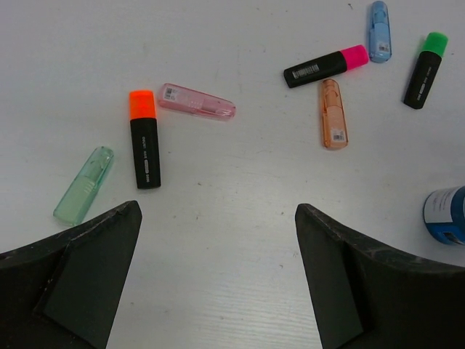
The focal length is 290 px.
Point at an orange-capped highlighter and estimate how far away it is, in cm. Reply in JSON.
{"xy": [144, 132], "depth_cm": 29.3}
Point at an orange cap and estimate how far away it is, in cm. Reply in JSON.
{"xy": [141, 99], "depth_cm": 30.1}
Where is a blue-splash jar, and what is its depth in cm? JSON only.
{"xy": [445, 209], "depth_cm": 30.2}
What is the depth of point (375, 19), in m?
0.360
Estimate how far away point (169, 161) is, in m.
0.307
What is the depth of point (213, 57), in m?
0.337
